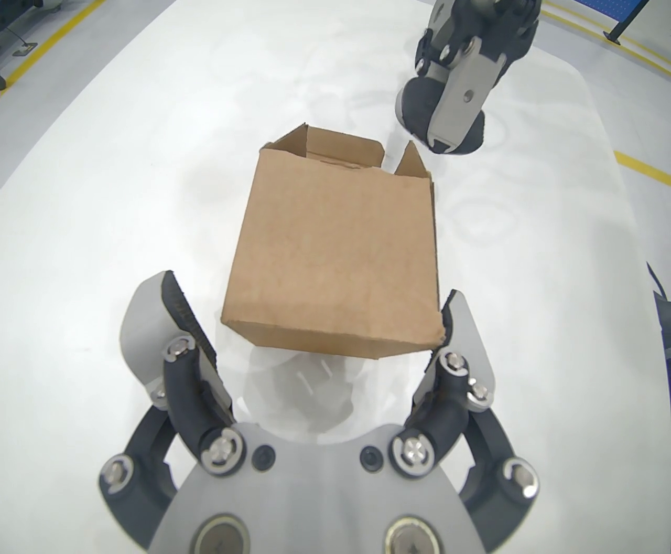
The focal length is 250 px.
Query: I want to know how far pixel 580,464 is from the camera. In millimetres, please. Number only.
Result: 156
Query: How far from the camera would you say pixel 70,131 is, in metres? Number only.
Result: 0.202
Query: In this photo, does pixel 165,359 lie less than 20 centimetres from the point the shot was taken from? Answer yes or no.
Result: Yes.
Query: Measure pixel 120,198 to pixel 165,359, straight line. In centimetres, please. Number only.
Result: 17.6
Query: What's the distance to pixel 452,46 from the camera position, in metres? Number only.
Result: 0.122
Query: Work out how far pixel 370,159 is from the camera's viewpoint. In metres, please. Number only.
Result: 0.211
